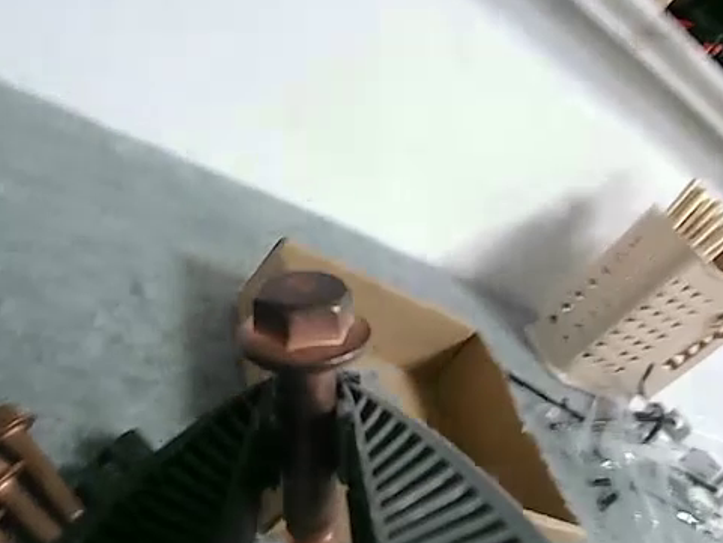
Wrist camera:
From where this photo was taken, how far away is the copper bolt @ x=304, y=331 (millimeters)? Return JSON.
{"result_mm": 96}

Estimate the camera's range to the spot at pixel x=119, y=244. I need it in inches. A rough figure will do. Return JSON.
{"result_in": 13}

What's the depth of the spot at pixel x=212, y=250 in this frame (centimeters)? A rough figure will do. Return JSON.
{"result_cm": 39}

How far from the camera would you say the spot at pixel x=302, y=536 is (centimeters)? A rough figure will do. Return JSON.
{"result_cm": 11}

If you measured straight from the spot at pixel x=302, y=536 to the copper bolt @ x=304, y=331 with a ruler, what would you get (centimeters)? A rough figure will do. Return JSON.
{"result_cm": 4}

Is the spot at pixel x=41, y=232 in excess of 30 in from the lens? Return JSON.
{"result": false}

